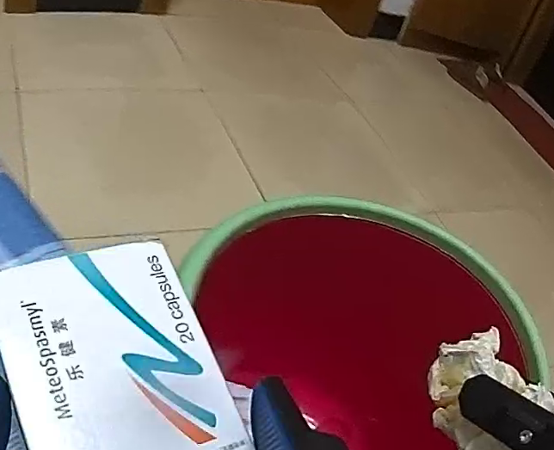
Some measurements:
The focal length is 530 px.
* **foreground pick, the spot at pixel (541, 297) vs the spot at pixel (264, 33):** the spot at pixel (541, 297)
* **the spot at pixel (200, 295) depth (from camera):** 0.29 m
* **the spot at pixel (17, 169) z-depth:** 0.98 m
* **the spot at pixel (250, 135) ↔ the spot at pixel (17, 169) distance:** 0.59 m
